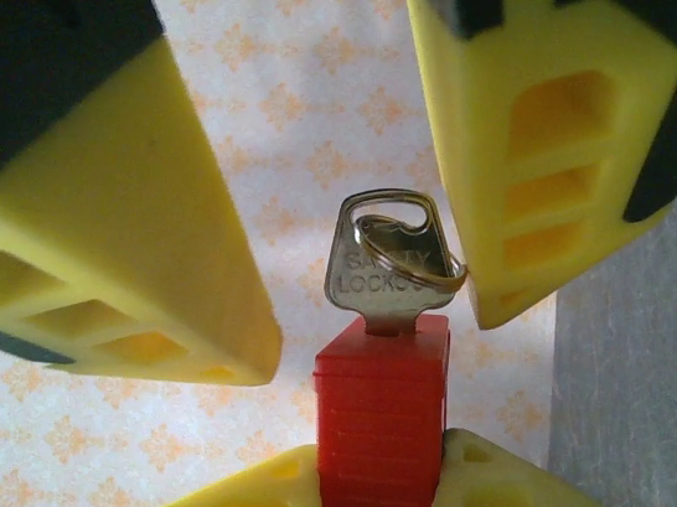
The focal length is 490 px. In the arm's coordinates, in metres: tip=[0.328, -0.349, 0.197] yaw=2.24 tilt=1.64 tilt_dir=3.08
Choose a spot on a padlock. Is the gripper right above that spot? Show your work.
Padlock: pixel (381, 408)
Spot straight below the gripper: right of the picture
Error right in the picture ≈ 0.010 m (as if seen from straight overhead; perspective puts the point's pixel left of the landing spot)
Error up in the picture ≈ -0.023 m
Picture right, in the arm's axes = (cos(yaw), sin(yaw)) = (cos(2.24), sin(2.24)) = (-0.620, 0.784)
Picture up, in the arm's axes = (-sin(yaw), cos(yaw)) = (-0.784, -0.620)
Move = error right * picture right + error up * picture up = 0.010 * (-0.620, 0.784) + (-0.023) * (-0.784, -0.620) = (0.012, 0.022) m
Goal = tip + move = (0.328, -0.349) + (0.012, 0.022) = (0.340, -0.327) m
Length of the move = sqrt(0.012^2 + 0.022^2) = 0.025 m
Lined up (within 0.02 m)? 0.025 >= 0.02, so no
